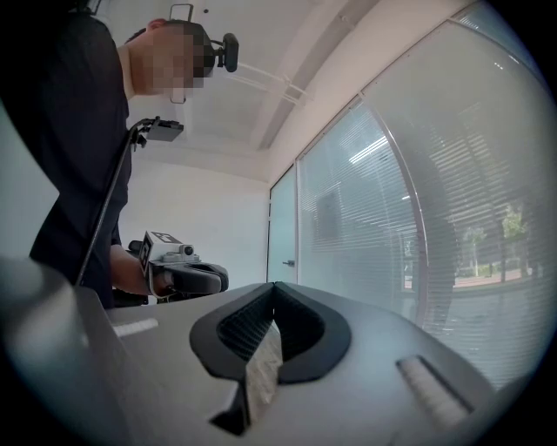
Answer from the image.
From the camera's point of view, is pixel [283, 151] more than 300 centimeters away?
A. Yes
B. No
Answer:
B
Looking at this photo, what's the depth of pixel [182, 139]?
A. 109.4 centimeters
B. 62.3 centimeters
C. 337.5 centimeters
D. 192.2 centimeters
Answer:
D
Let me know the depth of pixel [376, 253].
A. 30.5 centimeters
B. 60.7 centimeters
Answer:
B
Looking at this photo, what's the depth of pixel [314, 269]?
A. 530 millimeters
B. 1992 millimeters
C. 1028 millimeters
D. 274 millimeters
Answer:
C
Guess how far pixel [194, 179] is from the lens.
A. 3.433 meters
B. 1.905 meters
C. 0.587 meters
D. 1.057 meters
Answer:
B
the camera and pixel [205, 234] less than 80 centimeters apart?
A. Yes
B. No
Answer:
B
